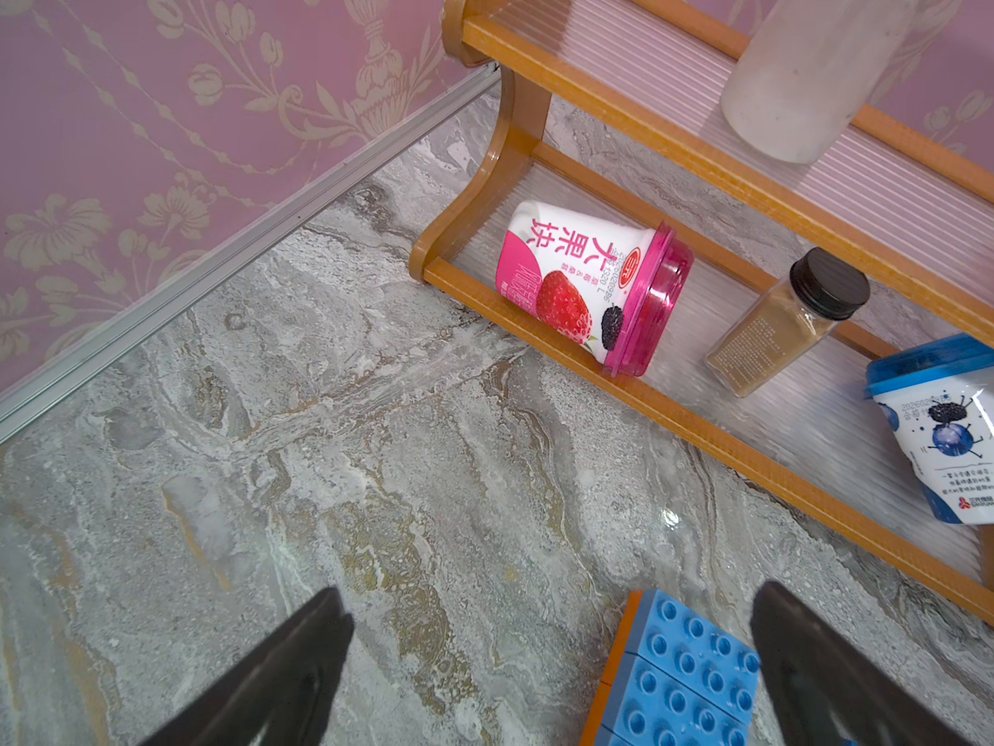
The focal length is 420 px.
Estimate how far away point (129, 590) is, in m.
0.204
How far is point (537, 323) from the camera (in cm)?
29.6
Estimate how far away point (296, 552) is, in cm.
22.7
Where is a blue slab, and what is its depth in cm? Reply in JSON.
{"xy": [674, 638], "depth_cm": 21.4}
